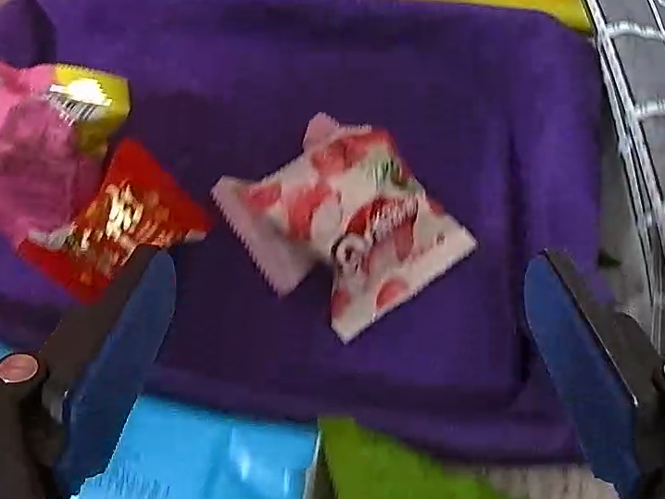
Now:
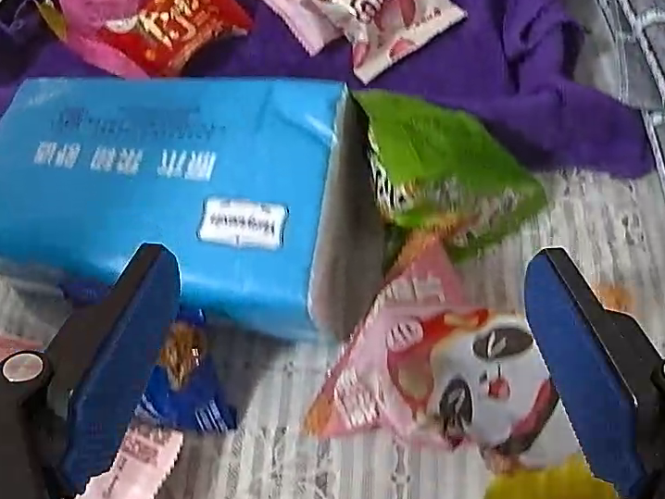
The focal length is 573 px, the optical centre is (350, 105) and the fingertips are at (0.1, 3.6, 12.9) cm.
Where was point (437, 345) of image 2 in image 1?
out of view
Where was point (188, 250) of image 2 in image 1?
out of view
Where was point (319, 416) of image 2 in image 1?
out of view
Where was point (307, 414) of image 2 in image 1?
out of view
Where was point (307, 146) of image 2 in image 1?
out of view
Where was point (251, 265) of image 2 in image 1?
out of view
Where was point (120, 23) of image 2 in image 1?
[46, 237]
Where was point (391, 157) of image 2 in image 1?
out of view
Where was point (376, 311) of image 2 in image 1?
out of view
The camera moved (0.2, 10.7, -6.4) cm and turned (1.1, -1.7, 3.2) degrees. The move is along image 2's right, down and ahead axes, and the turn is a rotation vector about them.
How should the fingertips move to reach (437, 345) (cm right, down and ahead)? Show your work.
Same point in image 1: out of view, so can't triangulate
Estimated depth ≈ 14.5 cm
Right of the camera ≈ 2.4 cm
Down from the camera ≈ 6.6 cm
Offset = (right, down, depth) - fingertips = (2.4, 6.6, 14.5) - (0.1, 3.6, 12.9) = (2.3, 3.0, 1.6) cm
Would the fingertips close on that exact spot? no
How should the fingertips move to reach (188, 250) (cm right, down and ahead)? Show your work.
Same point in image 1: out of view, so can't triangulate
Estimated depth ≈ 16.8 cm
Right of the camera ≈ -5.0 cm
Down from the camera ≈ 4.5 cm
Offset = (right, down, depth) - fingertips = (-5.0, 4.5, 16.8) - (0.1, 3.6, 12.9) = (-5.1, 0.9, 3.9) cm
Would the fingertips close on that exact spot? no
